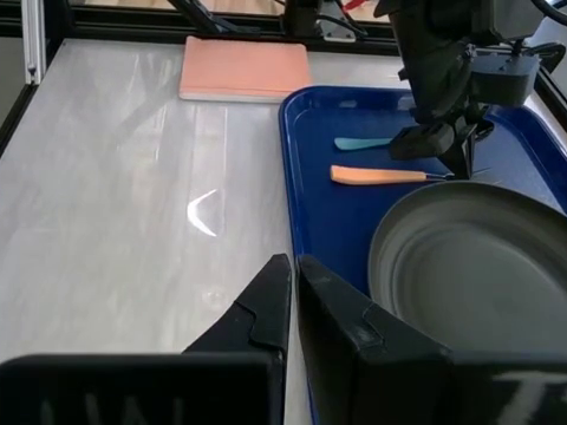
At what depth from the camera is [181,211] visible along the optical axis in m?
0.398

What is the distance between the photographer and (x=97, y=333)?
1.026 feet

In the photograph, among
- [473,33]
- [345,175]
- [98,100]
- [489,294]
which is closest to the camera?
[473,33]

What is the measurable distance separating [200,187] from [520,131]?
0.440 m

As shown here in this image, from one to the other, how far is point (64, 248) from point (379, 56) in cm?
53.3

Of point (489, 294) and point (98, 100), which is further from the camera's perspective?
point (98, 100)

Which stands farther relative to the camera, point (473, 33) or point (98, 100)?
point (98, 100)

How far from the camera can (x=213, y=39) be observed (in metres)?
0.584

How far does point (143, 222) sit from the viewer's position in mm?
385

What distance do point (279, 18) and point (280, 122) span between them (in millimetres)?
263

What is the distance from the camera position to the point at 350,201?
0.429 metres

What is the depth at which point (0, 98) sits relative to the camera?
1.588 feet

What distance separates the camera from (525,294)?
373 millimetres

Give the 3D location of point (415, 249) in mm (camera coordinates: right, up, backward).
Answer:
(129, -36, -383)

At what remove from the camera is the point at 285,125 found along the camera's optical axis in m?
0.470

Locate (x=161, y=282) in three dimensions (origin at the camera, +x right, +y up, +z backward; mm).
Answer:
(-112, -64, -348)

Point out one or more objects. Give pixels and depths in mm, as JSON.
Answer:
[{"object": "orange-handled fork", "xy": [384, 175], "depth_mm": 445}, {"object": "blue-handled spoon", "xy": [367, 144], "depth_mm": 487}]

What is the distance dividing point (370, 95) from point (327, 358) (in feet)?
1.655
